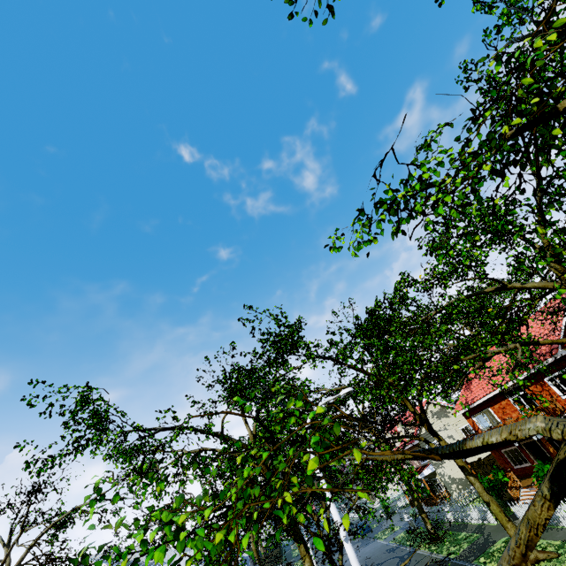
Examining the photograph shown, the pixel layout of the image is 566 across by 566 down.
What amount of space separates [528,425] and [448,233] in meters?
3.25

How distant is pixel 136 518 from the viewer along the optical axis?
3156 mm

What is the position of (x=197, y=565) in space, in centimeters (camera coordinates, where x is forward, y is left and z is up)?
(1387, 418, -1385)

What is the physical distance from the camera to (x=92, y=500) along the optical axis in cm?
393

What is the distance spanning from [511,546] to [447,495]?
3930 centimetres

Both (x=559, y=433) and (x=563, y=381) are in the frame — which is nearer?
(x=559, y=433)

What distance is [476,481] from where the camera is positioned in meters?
15.4

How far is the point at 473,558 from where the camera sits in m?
16.9

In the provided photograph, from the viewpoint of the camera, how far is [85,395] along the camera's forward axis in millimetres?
11469

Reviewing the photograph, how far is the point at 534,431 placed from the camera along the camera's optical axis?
2.06 meters

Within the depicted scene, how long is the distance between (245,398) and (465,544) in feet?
61.7

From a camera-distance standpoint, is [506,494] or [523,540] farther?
[506,494]

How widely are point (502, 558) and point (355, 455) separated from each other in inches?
42.9

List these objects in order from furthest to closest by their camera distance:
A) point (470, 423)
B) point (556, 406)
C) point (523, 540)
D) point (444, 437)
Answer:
1. point (444, 437)
2. point (470, 423)
3. point (556, 406)
4. point (523, 540)

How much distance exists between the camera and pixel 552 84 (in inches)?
149

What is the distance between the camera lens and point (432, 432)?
56.3 feet

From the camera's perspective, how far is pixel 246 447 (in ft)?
54.3

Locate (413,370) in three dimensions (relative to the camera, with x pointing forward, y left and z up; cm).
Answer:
(1027, -473, -316)

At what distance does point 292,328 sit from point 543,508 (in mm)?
13187

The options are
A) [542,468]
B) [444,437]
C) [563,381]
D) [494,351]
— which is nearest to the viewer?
[494,351]

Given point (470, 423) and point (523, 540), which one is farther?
point (470, 423)

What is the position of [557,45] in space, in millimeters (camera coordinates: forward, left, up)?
(3164, -3070, 2655)

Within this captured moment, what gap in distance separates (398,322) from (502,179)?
11.8 metres
